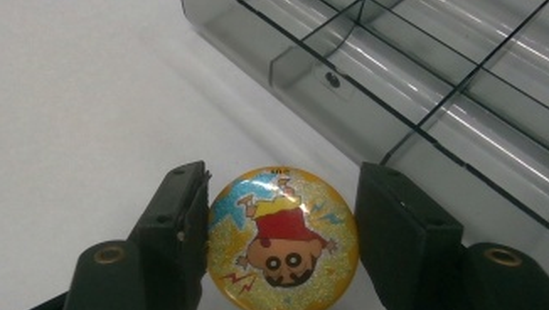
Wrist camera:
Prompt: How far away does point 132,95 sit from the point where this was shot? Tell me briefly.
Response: The z-distance from the camera to point 132,95 is 17.1cm.

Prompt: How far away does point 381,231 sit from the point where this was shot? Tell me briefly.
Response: The z-distance from the camera to point 381,231 is 8.2cm.

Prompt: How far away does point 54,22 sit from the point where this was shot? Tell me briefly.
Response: The z-distance from the camera to point 54,22 is 19.3cm.

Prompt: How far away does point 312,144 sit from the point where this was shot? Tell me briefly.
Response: The z-distance from the camera to point 312,144 is 16.4cm.

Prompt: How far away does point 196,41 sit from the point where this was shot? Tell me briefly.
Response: The z-distance from the camera to point 196,41 is 19.1cm.

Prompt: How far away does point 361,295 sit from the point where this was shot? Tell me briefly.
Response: The z-distance from the camera to point 361,295 is 13.3cm.

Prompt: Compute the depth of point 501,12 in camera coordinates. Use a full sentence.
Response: As far as I can tell, point 501,12 is 20.5cm from the camera.

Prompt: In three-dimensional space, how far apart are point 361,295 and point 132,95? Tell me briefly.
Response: Going straight from point 361,295 to point 132,95 covers 13.3cm.

